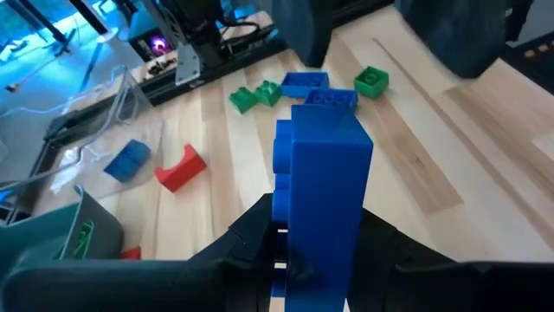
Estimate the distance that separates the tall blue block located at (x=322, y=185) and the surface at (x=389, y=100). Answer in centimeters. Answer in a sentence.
Measured in 3D, the distance from the tall blue block located at (x=322, y=185) to the surface at (x=389, y=100) is 33.3cm.
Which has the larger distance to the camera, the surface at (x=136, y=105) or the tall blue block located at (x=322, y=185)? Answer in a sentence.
Checking the surface at (x=136, y=105) against the tall blue block located at (x=322, y=185), the farther from the camera turns out to be the surface at (x=136, y=105).
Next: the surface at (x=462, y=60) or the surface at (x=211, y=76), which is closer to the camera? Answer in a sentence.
The nearer to the camera, of the surface at (x=462, y=60) and the surface at (x=211, y=76), is the surface at (x=462, y=60).
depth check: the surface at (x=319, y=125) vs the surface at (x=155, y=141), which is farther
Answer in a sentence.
Out of the surface at (x=319, y=125) and the surface at (x=155, y=141), the one further from the camera is the surface at (x=155, y=141).
